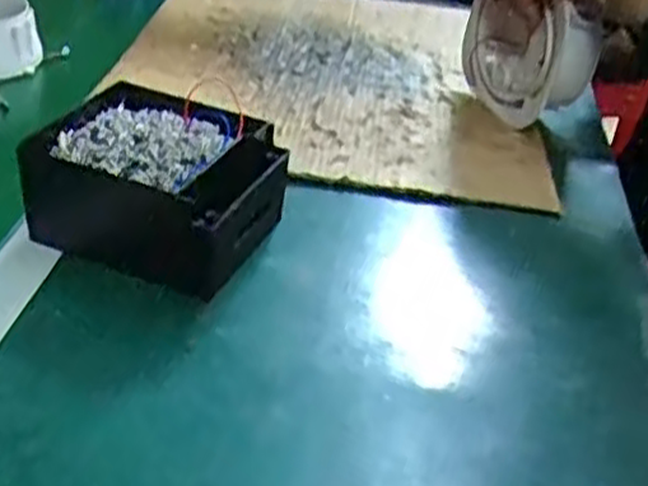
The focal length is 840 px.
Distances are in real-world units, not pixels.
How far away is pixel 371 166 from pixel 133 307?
270mm

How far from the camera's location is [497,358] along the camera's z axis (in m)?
0.522

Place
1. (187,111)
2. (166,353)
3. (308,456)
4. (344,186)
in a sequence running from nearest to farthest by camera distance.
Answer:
(308,456)
(166,353)
(187,111)
(344,186)

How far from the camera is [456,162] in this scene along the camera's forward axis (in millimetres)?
739

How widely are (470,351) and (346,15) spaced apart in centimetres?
70.2

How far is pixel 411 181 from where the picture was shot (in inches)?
27.25

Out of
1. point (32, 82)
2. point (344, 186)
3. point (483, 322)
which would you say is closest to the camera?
point (483, 322)

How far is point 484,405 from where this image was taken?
485 millimetres

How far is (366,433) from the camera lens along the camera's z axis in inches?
17.96

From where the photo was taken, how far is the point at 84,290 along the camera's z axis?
1.766 ft

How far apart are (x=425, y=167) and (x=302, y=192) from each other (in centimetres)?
11.4

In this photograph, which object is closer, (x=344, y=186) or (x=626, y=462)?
(x=626, y=462)

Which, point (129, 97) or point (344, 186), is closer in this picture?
point (129, 97)

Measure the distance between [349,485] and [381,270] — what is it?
0.658ft

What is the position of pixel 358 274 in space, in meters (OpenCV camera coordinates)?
(0.024, 0.022, 0.584)

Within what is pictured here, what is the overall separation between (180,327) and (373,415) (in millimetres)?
129

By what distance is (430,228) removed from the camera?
25.71 inches

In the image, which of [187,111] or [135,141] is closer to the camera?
[135,141]

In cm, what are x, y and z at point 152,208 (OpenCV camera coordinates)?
(-10.8, -2.2, 52.4)

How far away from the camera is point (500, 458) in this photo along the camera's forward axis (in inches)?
17.83

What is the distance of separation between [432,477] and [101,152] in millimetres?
293

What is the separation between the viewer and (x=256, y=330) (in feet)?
1.688

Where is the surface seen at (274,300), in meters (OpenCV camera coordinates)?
(-0.032, 0.037, 0.541)
